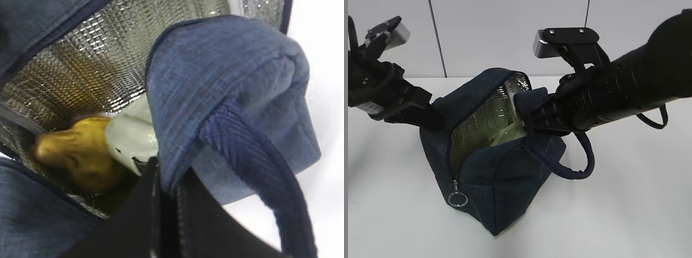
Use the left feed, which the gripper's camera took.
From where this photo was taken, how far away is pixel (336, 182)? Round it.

27 centimeters

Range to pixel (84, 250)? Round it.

6 centimeters

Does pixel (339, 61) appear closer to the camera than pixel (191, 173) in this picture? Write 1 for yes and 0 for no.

0

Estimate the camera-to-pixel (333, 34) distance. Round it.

31 centimeters

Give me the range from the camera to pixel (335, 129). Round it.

28 centimeters

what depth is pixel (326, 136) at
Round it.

28 centimeters

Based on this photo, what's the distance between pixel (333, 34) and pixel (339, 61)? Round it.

3 centimeters

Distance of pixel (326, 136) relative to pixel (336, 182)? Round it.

5 centimeters

